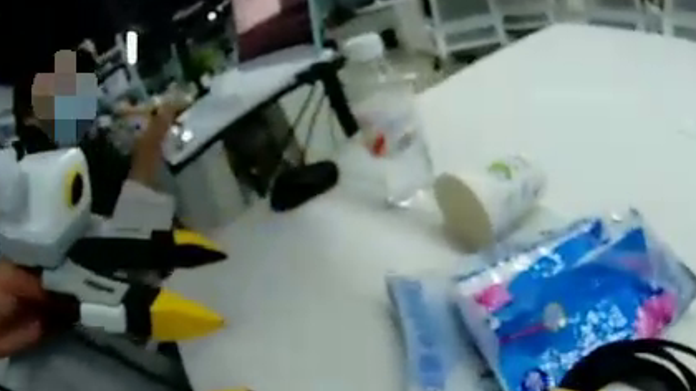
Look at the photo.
sensor-to-cup at x=486, y=204 distance - 252 millimetres
true width of the bottle at x=381, y=93 - 53 millimetres
the cup at x=486, y=204 breadth - 53 millimetres
the bottle at x=381, y=93 z distance from camera - 290 millimetres
